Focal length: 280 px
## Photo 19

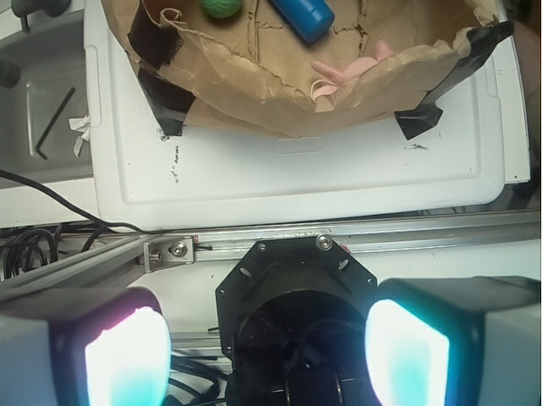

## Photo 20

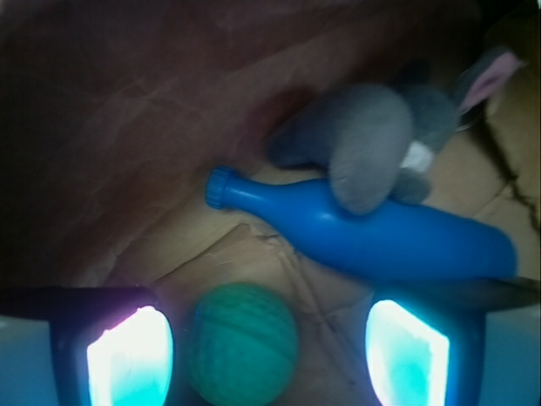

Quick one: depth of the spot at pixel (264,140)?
12.4 cm.
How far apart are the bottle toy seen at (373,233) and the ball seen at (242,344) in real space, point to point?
5.8 cm.
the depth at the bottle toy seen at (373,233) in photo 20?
9.7 cm.
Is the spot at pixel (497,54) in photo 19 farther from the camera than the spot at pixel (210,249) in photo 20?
Yes.
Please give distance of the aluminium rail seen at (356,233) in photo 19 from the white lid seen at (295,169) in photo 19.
8.9 cm.
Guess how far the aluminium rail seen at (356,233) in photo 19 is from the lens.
28.2 cm.
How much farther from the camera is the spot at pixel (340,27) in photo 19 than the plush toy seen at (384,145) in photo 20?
20.4 cm.
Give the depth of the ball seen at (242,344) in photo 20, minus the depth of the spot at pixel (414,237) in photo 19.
-19.0 cm.
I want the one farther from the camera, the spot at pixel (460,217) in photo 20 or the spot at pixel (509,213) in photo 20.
The spot at pixel (509,213) in photo 20.
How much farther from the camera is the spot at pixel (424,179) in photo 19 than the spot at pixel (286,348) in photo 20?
17.6 cm.
